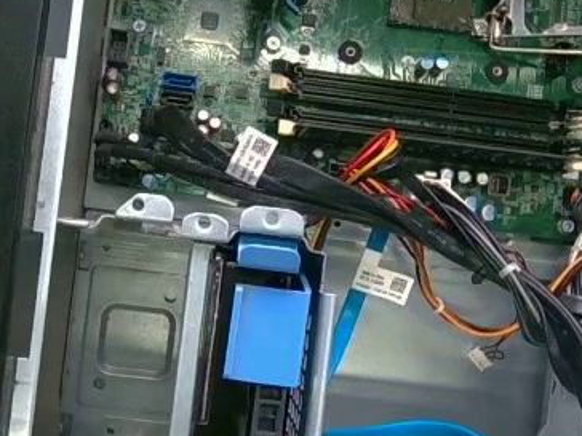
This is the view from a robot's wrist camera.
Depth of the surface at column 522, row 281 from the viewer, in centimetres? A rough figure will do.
~26 centimetres
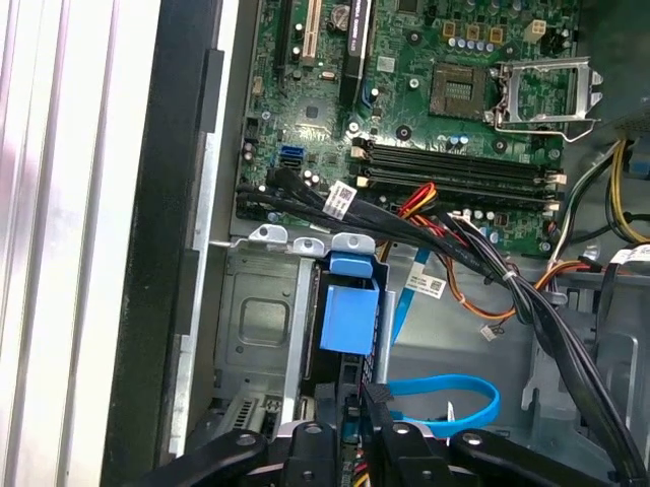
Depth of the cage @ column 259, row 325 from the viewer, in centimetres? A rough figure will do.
~32 centimetres
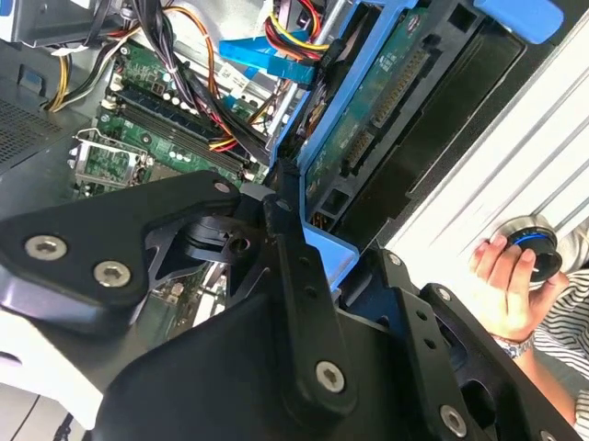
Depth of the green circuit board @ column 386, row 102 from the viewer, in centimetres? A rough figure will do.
~11 centimetres
